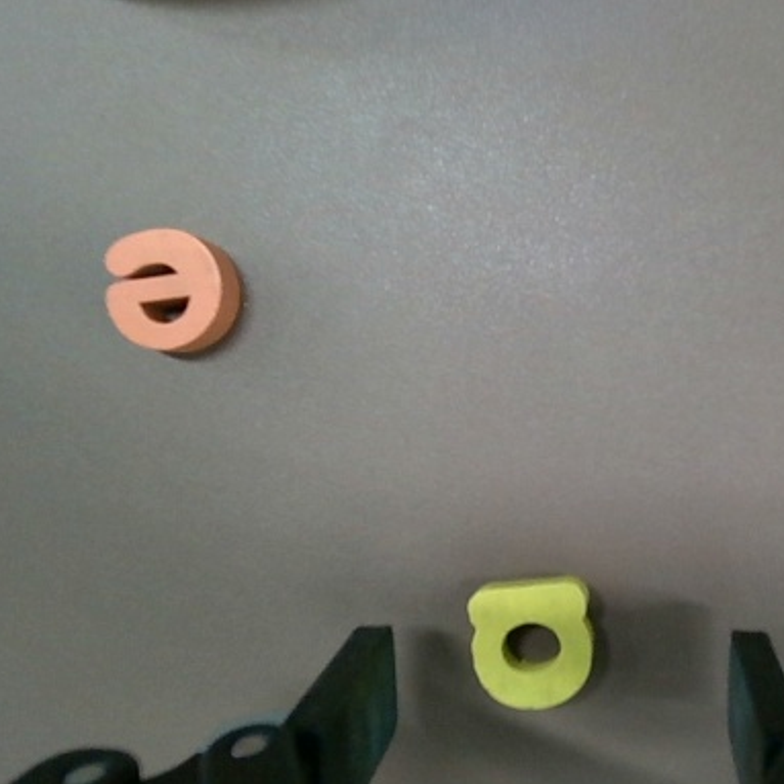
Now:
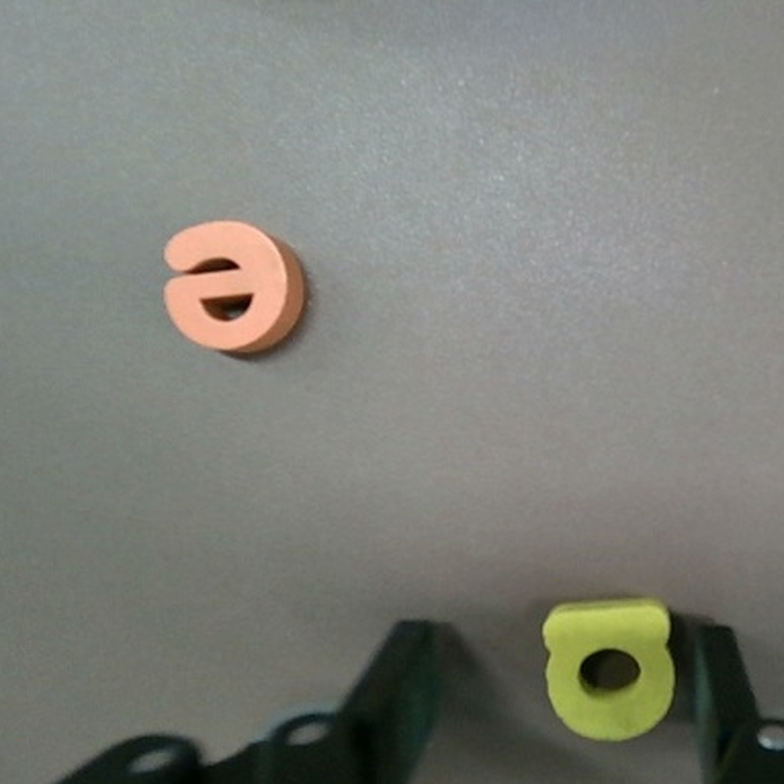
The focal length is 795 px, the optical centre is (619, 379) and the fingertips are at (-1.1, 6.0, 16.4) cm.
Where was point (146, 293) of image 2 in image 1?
[89, 298]
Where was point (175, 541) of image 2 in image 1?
[123, 532]
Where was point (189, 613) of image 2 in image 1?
[138, 601]
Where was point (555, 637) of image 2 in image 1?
[479, 613]
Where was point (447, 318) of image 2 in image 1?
[375, 316]
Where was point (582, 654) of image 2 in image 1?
[505, 629]
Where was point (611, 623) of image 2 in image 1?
[531, 599]
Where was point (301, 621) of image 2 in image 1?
[248, 604]
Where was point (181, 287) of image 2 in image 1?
[121, 292]
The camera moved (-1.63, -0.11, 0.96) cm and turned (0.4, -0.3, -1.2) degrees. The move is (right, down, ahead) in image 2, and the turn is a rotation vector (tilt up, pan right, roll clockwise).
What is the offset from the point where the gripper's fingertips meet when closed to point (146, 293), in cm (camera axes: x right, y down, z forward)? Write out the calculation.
In image 1: (89, 298)
Lens distortion: small
With the camera's turn undone = (89, 298) rotated by (-0.4, 0.3, 1.2) degrees = (97, 293)
Disparity in x = 97 - 146 = -49 px
Pixels from centre = 97 - 619 = -522 px
Depth = (focal length × move right - pixels from centre × move ahead) / disparity = (795 × (-1.63) - (-522) × 0.96) / (-49) = (-1295.85 - (-501.12)) / (-49) = -794.73 / (-49) = 16.2 cm
Right of the camera = (x - centre x) × depth / focal length = (146 - 619) × 16.2 / 795 = -9.6 cm
Down from the camera = (y - centre y) × depth / focal length = (293 - 379) × 16.2 / 795 = -1.8 cm
Offset = (right, down, depth) - fingertips = (-9.6, -1.8, 16.2) - (-1.1, 6.0, 16.4) = (-8.5, -7.8, -0.2) cm
Between the fingers? no
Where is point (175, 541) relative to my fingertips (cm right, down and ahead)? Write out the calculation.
In image 1: (123, 532)
Lens distortion: small
With the camera's turn undone = (123, 532) rotated by (-0.4, 0.3, 1.2) degrees = (125, 527)
Disparity in x = 125 - 175 = -50 px
Pixels from centre = 125 - 619 = -494 px
Depth = (focal length × move right - pixels from centre × move ahead) / disparity = (795 × (-1.63) - (-494) × 0.96) / (-50) = (-1295.85 - (-474.24)) / (-50) = -821.61 / (-50) = 16.4 cm
Right of the camera = (x - centre x) × depth / focal length = (175 - 619) × 16.4 / 795 = -9.2 cm
Down from the camera = (y - centre y) × depth / focal length = (541 - 379) × 16.4 / 795 = 3.3 cm
Offset = (right, down, depth) - fingertips = (-9.2, 3.3, 16.4) - (-1.1, 6.0, 16.4) = (-8.1, -2.7, 0.0) cm
Between the fingers? no
